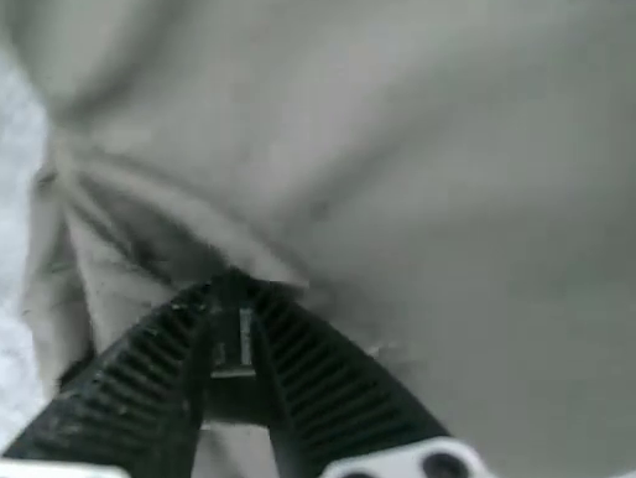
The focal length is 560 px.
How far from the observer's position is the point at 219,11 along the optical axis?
0.328ft

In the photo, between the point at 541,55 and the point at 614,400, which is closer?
the point at 541,55

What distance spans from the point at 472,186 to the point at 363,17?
4.1 cm

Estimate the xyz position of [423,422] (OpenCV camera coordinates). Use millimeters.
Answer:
(16, 28, 90)

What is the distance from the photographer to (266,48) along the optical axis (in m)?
0.104

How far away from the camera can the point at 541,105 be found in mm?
110

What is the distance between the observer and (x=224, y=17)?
101 millimetres

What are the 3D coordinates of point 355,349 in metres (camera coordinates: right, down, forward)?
(0.007, 0.021, 0.106)

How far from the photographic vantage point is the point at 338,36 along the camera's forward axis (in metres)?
0.103

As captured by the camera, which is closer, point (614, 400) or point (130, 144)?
point (130, 144)

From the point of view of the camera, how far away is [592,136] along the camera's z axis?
11.3 centimetres

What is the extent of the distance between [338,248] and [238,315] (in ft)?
0.089

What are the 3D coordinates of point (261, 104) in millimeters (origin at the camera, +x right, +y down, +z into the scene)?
(-11, -27, 110)

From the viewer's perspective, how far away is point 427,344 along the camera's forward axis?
14.1 centimetres

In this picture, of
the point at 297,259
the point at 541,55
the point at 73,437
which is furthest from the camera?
the point at 297,259

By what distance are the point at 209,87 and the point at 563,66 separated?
0.066 m

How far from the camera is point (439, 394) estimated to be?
148mm

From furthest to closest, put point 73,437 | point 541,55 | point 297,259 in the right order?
point 297,259 > point 541,55 > point 73,437

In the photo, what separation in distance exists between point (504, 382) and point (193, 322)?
81 millimetres

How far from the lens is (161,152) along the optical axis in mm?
115

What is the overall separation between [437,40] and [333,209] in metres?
0.040

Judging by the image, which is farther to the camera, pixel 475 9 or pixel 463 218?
pixel 463 218

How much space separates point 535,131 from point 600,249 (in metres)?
0.033
